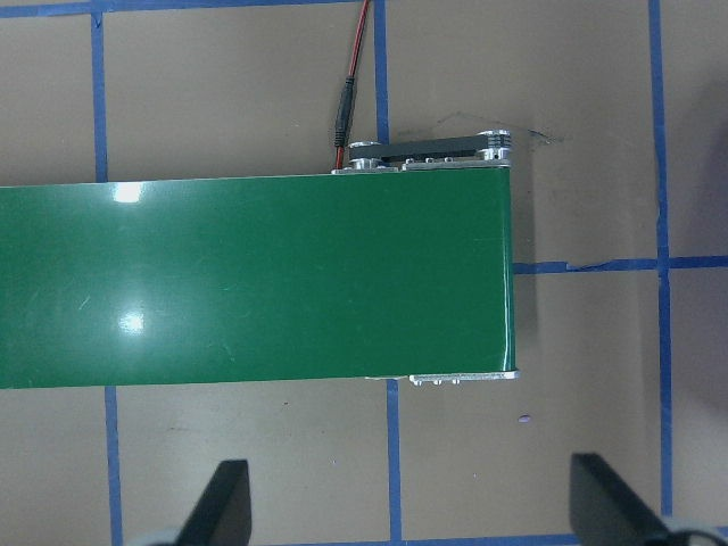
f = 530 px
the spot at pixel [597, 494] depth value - 5.0 in
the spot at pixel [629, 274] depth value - 17.8 in
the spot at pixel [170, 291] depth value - 15.1 in
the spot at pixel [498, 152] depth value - 15.0 in
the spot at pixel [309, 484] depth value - 17.9 in
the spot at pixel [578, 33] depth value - 17.6 in
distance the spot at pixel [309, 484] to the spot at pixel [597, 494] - 14.5 in
